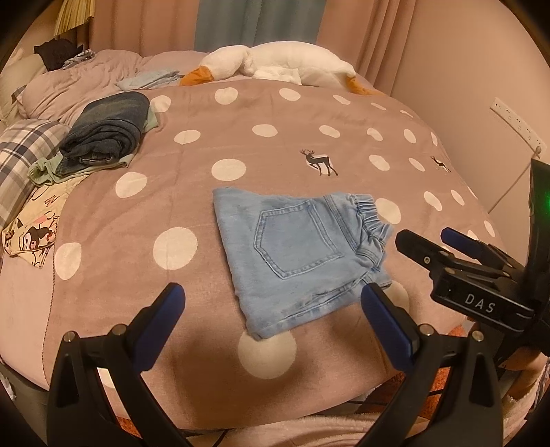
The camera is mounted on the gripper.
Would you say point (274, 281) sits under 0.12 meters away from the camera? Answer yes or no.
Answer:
no
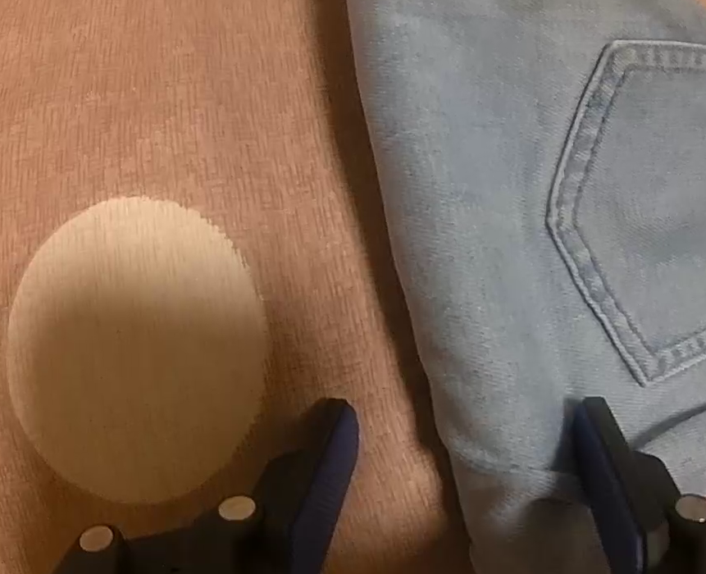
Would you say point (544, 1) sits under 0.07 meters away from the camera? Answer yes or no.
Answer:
no
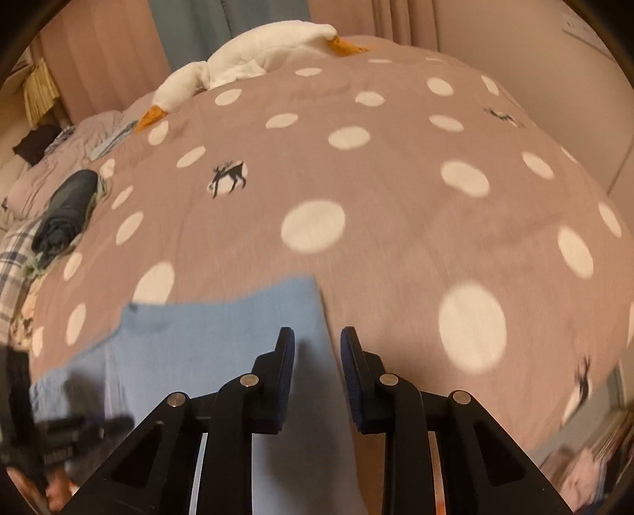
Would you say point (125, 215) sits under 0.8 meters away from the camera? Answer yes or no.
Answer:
yes
